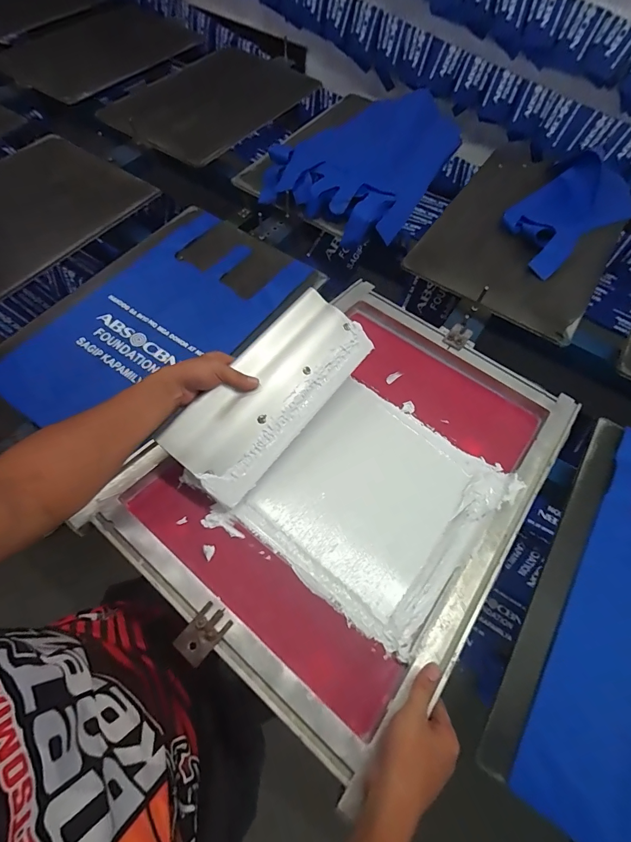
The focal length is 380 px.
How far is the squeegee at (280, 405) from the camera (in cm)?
56.6
